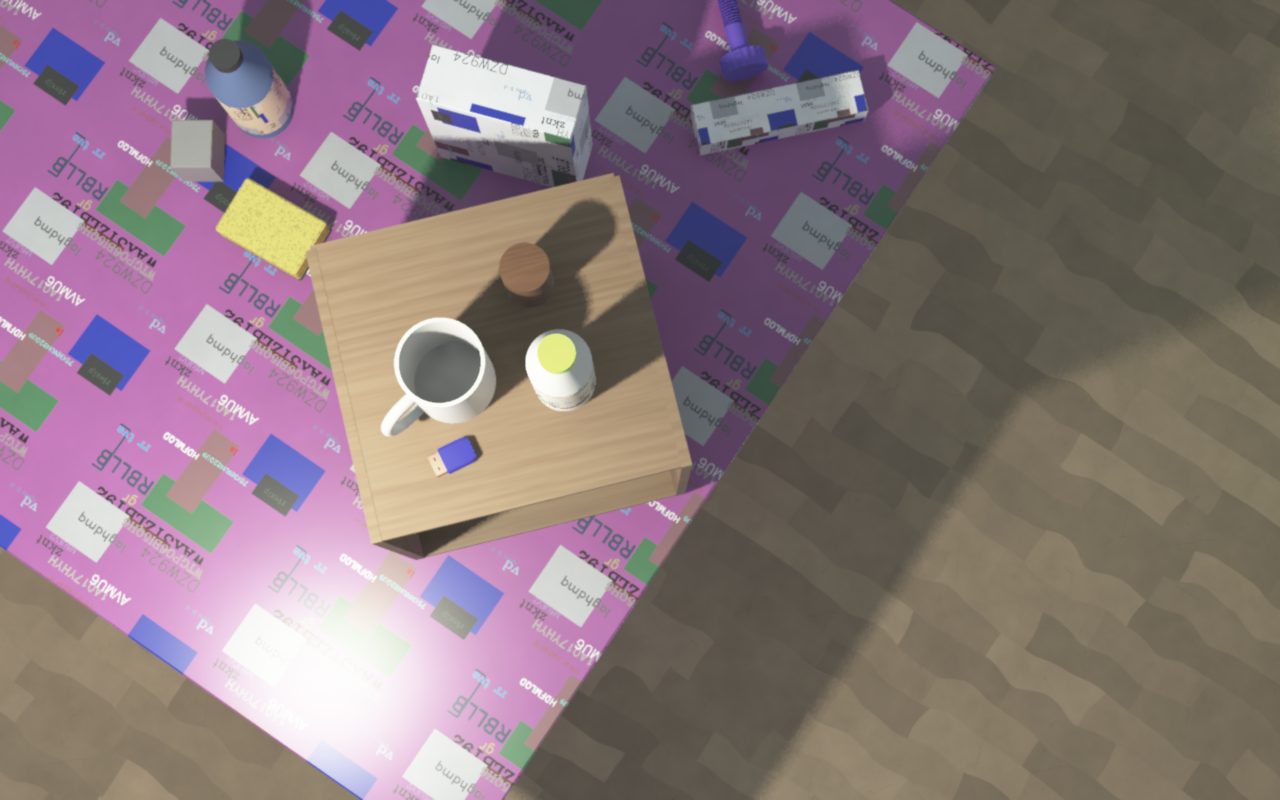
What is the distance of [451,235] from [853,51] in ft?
1.83

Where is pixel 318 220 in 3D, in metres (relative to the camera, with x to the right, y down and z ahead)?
(-0.329, -0.183, 1.815)

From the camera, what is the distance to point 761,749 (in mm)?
2498

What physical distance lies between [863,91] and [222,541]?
2.629 ft

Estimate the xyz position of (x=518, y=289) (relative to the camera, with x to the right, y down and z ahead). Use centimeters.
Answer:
(-10.1, -9.1, 147.0)

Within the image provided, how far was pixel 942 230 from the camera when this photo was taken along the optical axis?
8.527 feet

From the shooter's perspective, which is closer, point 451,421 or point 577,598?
point 451,421

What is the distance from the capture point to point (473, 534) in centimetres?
179.6

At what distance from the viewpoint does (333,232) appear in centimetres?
184.9

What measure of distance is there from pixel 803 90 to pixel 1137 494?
3.308 ft

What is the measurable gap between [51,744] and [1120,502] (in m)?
1.56

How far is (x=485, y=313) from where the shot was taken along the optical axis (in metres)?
1.53

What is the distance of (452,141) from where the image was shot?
178.0 cm

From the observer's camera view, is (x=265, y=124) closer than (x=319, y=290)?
No

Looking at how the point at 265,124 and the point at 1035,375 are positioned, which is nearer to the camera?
the point at 265,124

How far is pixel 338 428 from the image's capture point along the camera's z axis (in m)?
1.82

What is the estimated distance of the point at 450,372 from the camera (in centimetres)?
152.4
